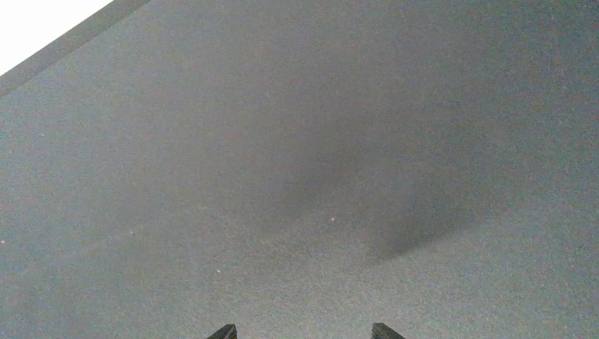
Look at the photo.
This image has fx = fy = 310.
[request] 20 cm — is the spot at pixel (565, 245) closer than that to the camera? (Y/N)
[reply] Y
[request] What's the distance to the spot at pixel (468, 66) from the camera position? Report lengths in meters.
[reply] 0.143 m
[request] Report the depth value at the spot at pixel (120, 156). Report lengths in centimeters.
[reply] 18.7 cm
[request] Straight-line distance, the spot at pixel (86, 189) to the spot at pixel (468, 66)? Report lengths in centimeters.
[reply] 22.7 cm
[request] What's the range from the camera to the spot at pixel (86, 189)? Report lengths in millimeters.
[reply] 191 mm
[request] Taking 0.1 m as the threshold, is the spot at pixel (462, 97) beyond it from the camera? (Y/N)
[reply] Y
